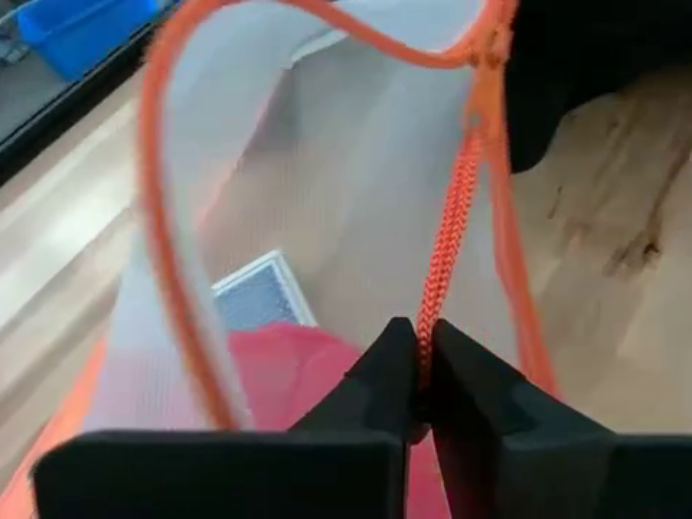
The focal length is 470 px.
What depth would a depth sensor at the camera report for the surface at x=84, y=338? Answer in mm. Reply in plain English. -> Close to 275 mm.
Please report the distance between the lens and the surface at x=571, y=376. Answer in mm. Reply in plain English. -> Somewhere near 187 mm.
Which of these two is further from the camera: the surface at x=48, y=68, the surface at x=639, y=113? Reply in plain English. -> The farther one is the surface at x=48, y=68.
